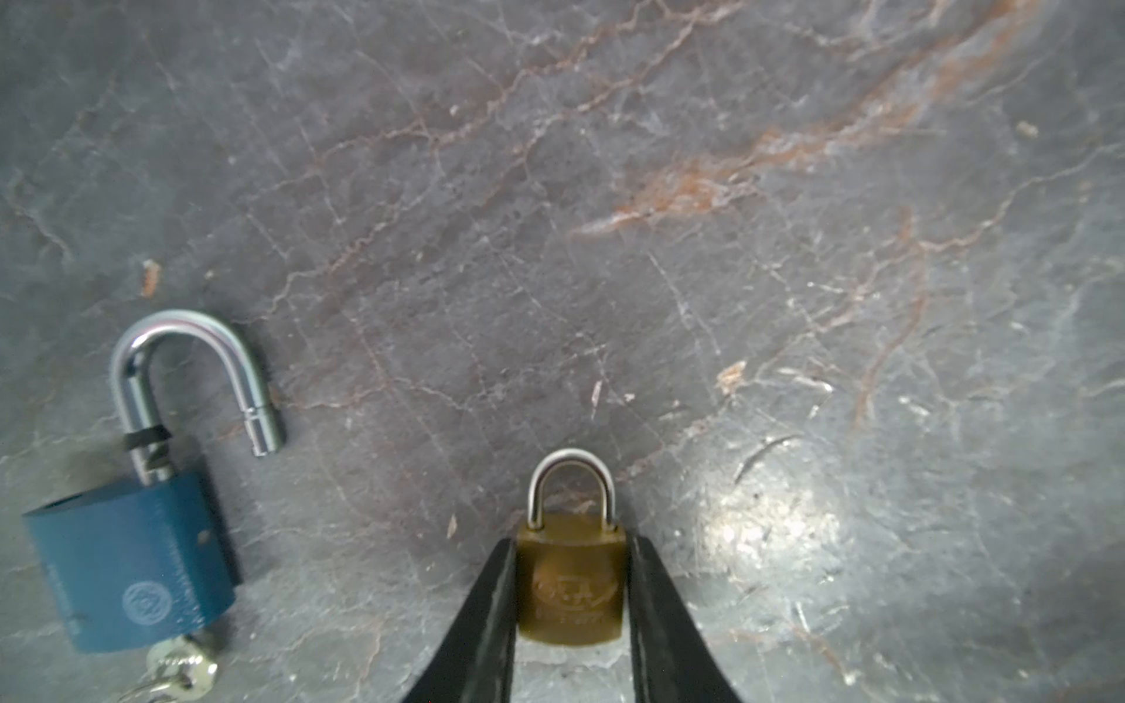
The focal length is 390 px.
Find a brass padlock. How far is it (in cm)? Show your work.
Position in the image: (568, 548)
Opposite edges: (517, 547), (625, 547)
Span in the image = 625 − 517 = 108 px
Physical span ≈ 2.4 cm
Depth = focal length × physical span ÷ span in the image = 390 × 2.4 ÷ 108 = 8.7 cm
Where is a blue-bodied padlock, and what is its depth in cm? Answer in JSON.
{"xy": [126, 540], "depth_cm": 9.1}
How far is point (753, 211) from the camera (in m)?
0.086
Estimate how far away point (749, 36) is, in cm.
8.1
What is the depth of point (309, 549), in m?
0.103
